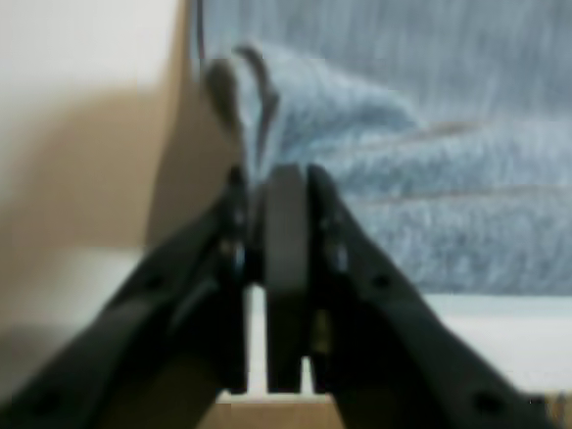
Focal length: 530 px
Input: Between the point at <87, 371> and the point at <10, 211>, how much farther out is the latter? Reply in plain English.
Output: 13.5 centimeters farther.
Input: Where along the depth axis is the point at <21, 0>, counting from the camera? Reply in plain English.
Output: About 19.5 centimeters.
Input: The point at <484, 395> and the point at <414, 71>: which one is nearer to the camera? Reply in plain English.
Output: The point at <484, 395>, I think.
